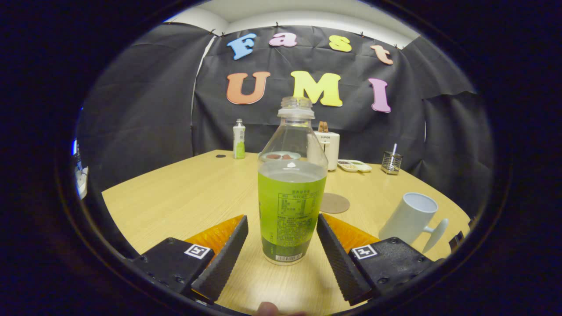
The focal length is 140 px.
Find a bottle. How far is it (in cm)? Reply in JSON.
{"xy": [291, 158], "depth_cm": 10.6}
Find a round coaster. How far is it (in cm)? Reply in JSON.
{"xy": [334, 205], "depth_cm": 28.6}
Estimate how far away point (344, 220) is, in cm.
22.7
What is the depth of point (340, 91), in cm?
74.2
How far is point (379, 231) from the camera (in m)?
0.173
